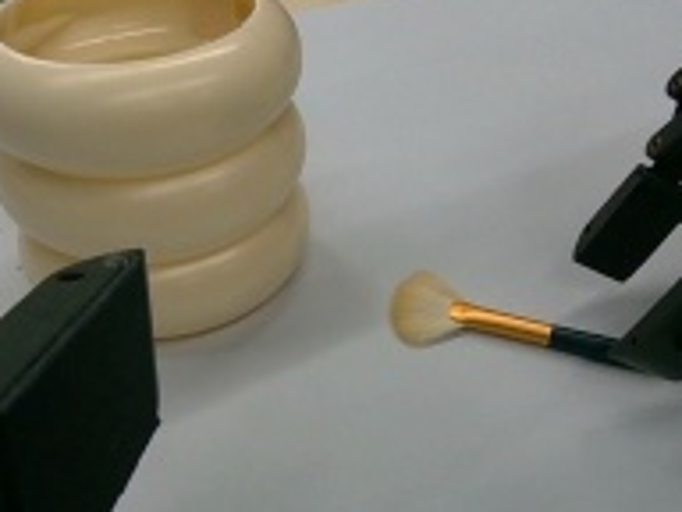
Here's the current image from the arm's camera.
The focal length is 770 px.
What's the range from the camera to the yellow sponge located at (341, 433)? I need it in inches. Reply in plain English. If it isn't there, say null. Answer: null
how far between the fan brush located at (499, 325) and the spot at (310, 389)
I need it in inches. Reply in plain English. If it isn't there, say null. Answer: The segment joining the fan brush located at (499, 325) and the spot at (310, 389) has a length of 2.7 inches.
